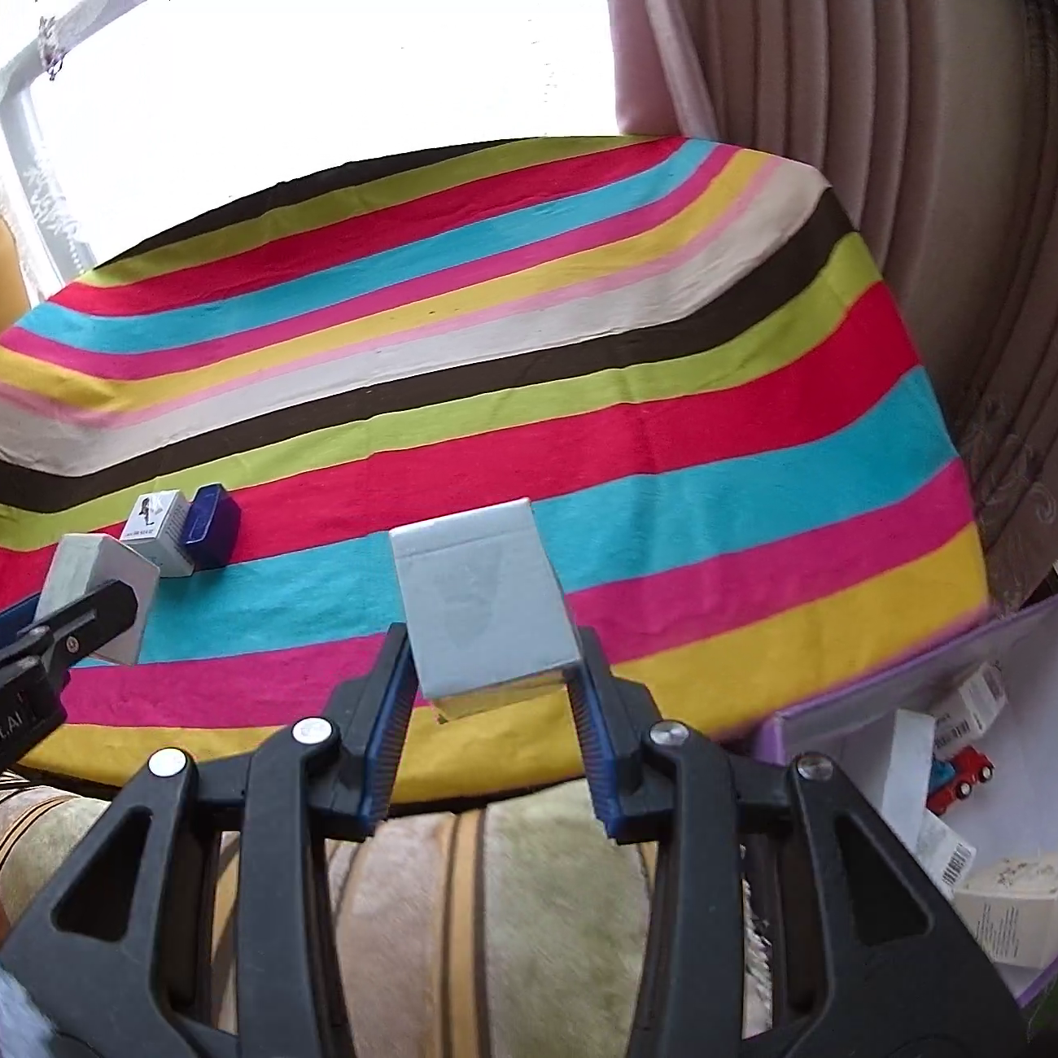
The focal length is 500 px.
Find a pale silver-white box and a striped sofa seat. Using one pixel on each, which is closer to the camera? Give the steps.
Pale silver-white box: pixel (486, 597), depth ≈ 9.6 cm
Striped sofa seat: pixel (486, 895), depth ≈ 12.0 cm
Compare the depths: 9.6 < 12.0
Closer: pale silver-white box
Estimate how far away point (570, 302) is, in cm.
41.3
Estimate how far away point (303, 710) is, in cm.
21.6
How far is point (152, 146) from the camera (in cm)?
41.5
